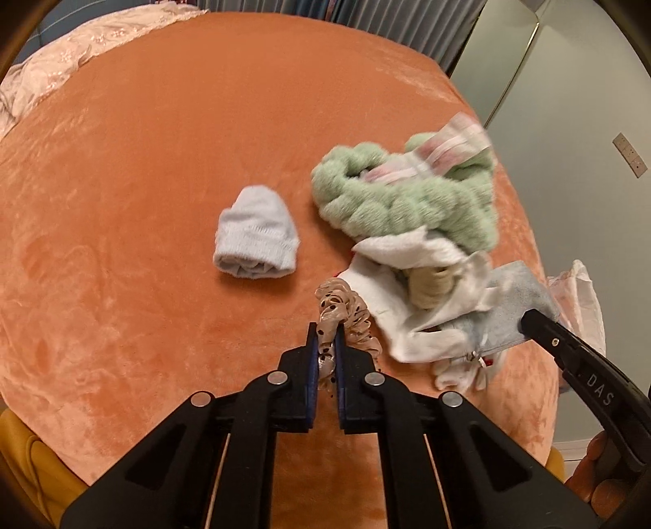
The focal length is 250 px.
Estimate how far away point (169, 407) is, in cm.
12.3
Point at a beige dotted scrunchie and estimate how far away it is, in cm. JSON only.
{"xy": [340, 304], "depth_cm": 12.6}
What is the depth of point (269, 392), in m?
0.073
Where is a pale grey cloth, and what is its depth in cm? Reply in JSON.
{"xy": [256, 239], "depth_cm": 15.8}
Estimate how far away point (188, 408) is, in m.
0.060
